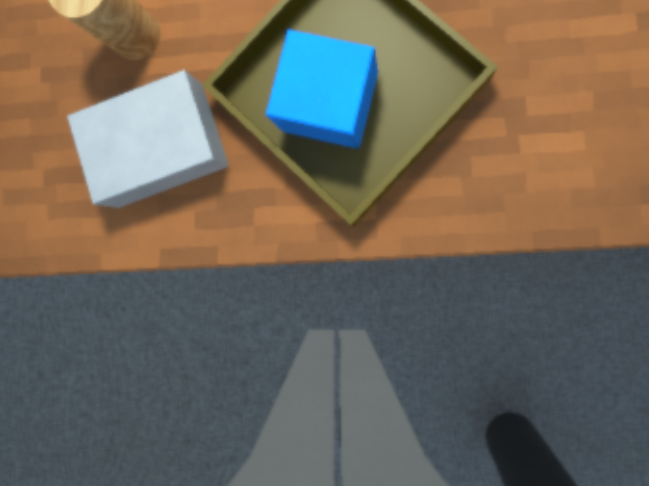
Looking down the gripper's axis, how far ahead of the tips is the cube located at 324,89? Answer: 24.5cm
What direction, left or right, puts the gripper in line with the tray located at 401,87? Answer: Right
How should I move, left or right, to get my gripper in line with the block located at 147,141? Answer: Left
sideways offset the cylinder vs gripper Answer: 13.9cm to the left
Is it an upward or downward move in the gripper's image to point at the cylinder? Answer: Up
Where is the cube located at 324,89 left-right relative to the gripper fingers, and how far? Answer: 0.7cm to the left
